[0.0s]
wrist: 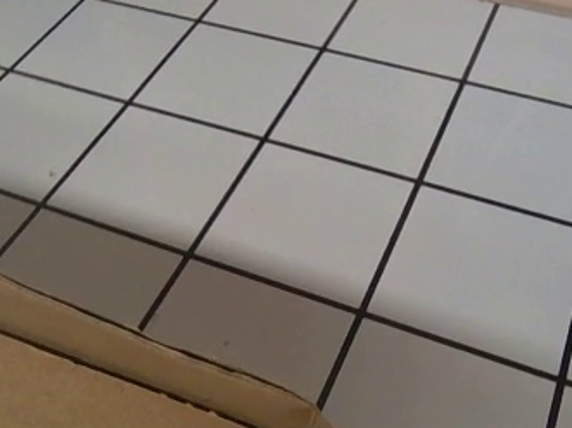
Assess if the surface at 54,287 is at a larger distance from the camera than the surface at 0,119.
nope
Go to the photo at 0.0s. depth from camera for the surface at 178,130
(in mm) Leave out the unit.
442
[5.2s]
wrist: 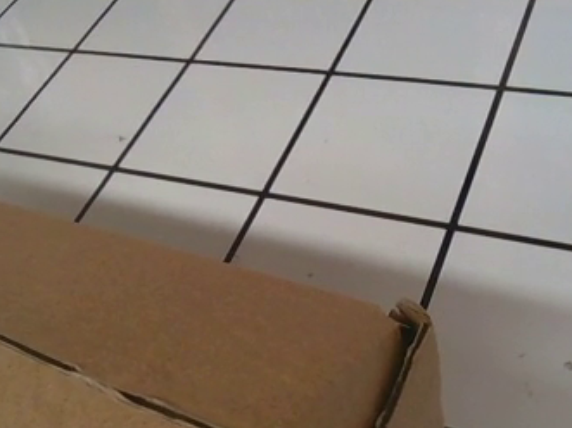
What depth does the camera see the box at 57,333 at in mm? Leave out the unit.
123
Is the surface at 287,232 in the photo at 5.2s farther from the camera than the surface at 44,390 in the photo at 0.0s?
yep
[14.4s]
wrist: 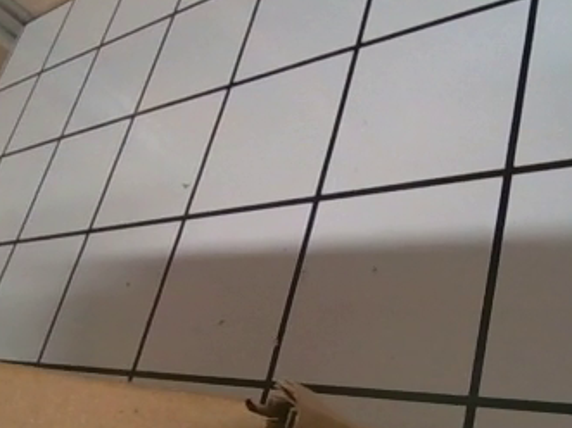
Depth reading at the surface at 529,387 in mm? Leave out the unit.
238
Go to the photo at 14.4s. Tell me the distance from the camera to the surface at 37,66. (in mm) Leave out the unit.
706
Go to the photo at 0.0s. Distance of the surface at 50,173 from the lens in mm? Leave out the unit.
418
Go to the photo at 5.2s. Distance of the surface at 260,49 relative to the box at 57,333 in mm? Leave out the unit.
352
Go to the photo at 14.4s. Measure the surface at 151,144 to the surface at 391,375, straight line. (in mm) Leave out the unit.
277
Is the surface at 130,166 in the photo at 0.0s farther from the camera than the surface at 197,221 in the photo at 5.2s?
yep
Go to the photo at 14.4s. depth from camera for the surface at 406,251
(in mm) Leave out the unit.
302
